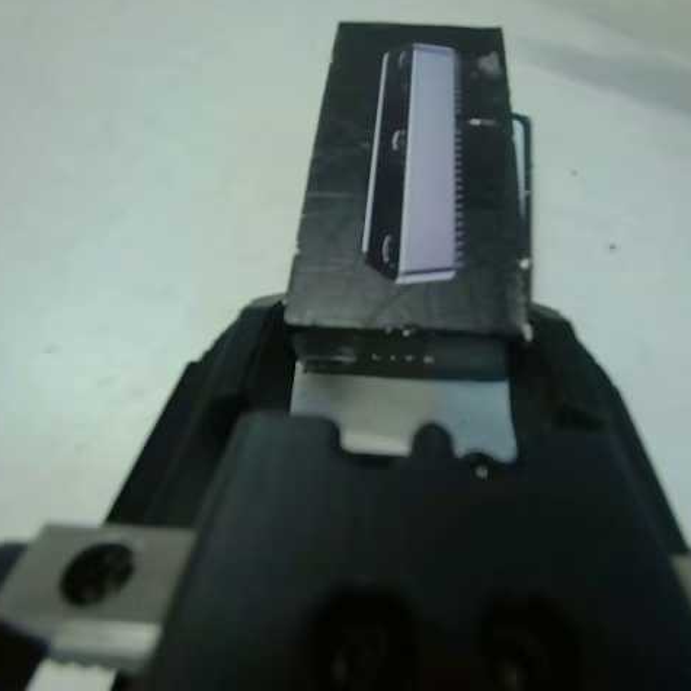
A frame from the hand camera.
Ignore everything else; how wide is the box, in cm? No need to be exact. 5 centimetres.
